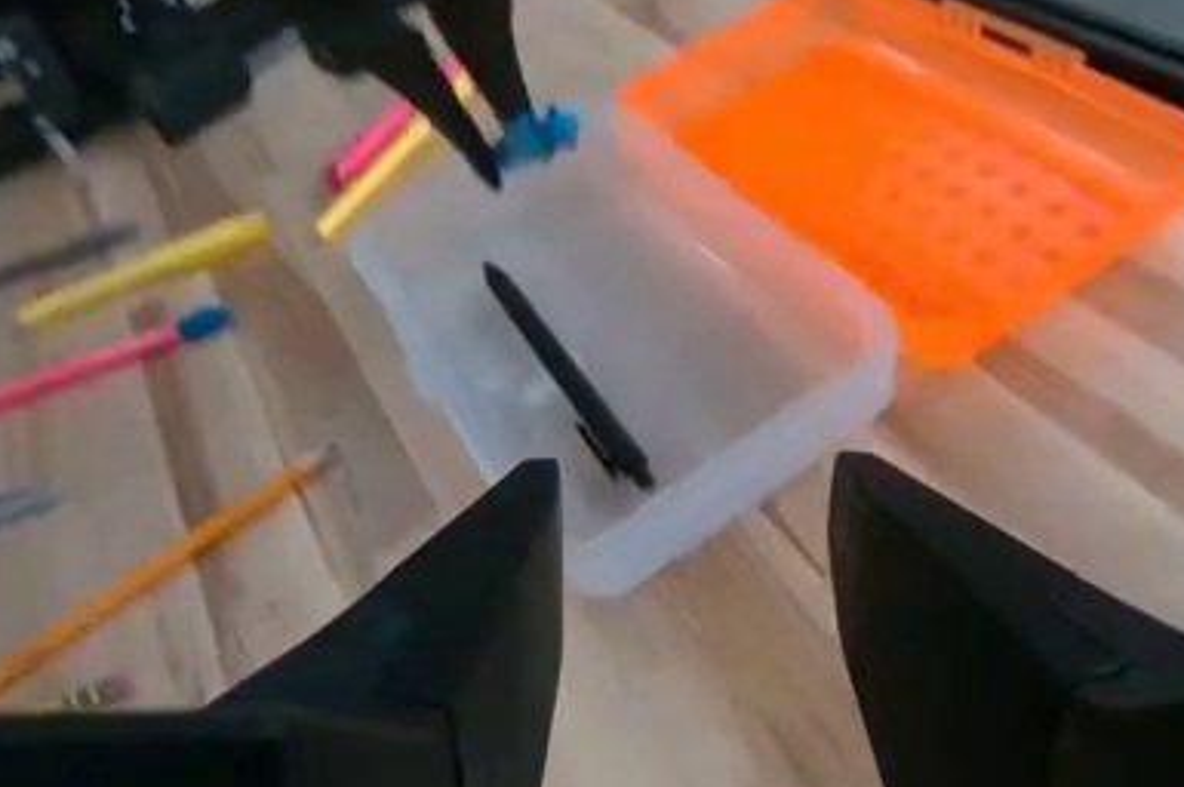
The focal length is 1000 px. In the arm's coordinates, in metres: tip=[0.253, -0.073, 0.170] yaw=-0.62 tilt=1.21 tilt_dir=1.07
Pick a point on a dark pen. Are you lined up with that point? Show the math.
Dark pen: pixel (573, 388)
Spot straight below the gripper: below the picture
Error right in the picture ≈ -0.071 m
Error up in the picture ≈ 0.183 m
Picture right, in the arm's axes = (cos(yaw), sin(yaw)) = (cos(-0.62), sin(-0.62)) = (0.814, -0.581)
Picture up, in the arm's axes = (-sin(yaw), cos(yaw)) = (0.581, 0.814)
Move = error right × picture right + error up × picture up = -0.071 × (0.814, -0.581) + 0.183 × (0.581, 0.814) = (0.049, 0.190) m
New position = tip + move = (0.253, -0.073) + (0.049, 0.190) = (0.302, 0.117) m
Distance to move = √(0.049² + 0.190²) = 0.196 m
Lined up (within 0.02 m)? 0.196 ≥ 0.02, so no
